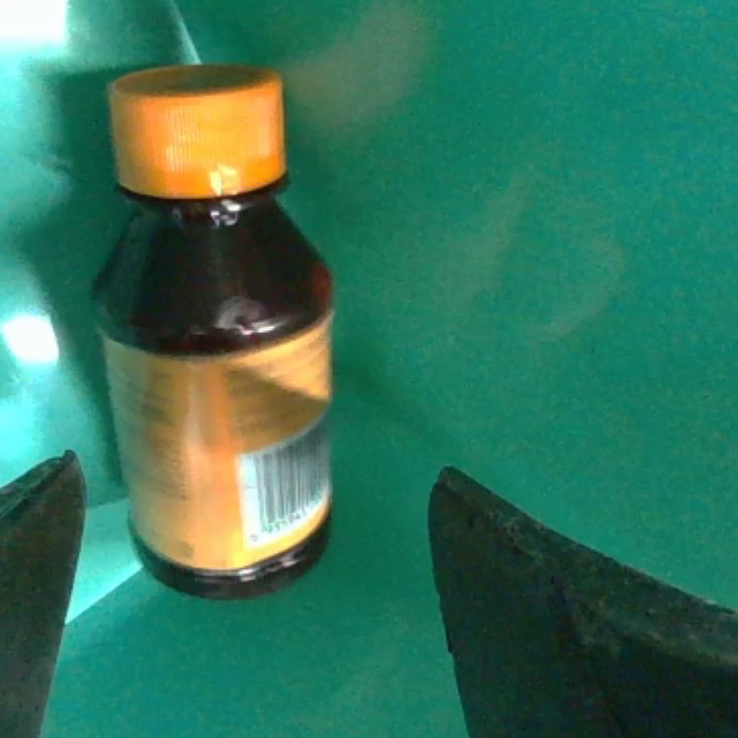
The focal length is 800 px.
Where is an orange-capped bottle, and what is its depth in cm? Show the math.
Location: (215, 374)
Edges: (212, 65), (212, 597)
Size in pixels = 597 - 65 = 532 px
Physical size ≈ 9.9 cm
Depth = focal length * physical size / size in pixels = 800 * 9.9 / 532 = 14.9 cm
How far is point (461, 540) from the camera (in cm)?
12.2
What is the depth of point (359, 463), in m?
0.187
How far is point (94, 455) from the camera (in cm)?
18.3
